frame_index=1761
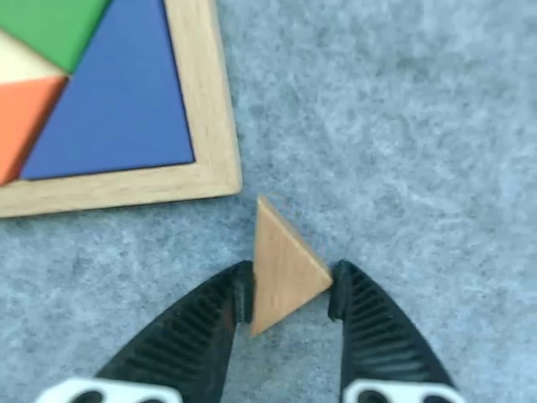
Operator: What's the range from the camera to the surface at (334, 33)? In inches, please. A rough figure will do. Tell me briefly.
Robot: 4 inches or so.
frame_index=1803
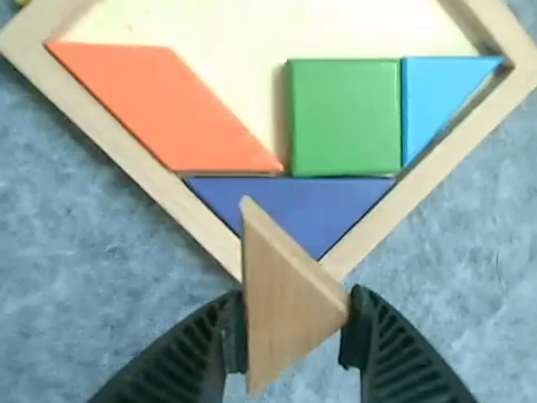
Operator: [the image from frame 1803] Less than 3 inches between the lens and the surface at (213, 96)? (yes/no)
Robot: No
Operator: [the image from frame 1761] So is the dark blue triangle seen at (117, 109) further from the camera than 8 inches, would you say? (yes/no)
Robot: No
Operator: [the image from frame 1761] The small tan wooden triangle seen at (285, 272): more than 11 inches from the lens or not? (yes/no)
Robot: No
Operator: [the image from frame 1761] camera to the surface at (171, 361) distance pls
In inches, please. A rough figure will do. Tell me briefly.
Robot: Close to 3 inches.
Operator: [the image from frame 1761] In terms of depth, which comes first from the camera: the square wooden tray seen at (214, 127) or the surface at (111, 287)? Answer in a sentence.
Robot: The square wooden tray seen at (214, 127) is closer.
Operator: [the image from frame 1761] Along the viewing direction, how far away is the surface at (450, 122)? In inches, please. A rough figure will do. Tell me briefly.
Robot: 4 inches from the camera.
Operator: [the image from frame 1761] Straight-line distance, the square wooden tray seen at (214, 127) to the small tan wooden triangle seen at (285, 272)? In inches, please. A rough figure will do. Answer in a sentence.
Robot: They're about 2 inches apart.
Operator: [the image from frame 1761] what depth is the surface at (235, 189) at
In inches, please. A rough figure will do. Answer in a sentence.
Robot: Its depth is about 4 inches.
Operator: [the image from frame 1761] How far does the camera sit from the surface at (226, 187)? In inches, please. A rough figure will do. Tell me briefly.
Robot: Roughly 4 inches.
